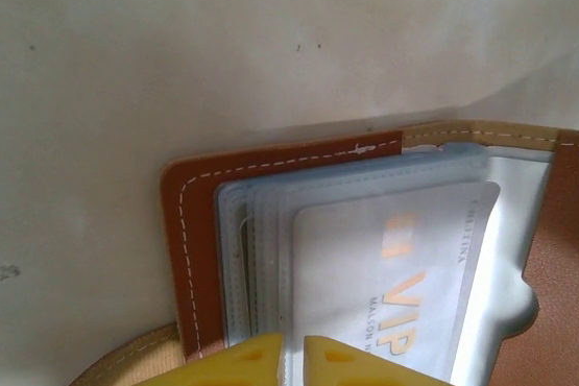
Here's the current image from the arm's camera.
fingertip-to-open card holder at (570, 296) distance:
8cm.
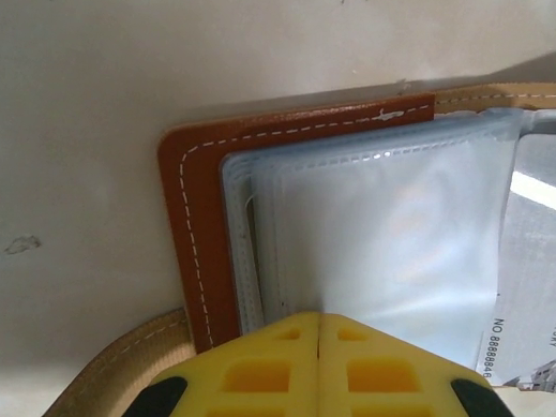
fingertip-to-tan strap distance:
4cm.
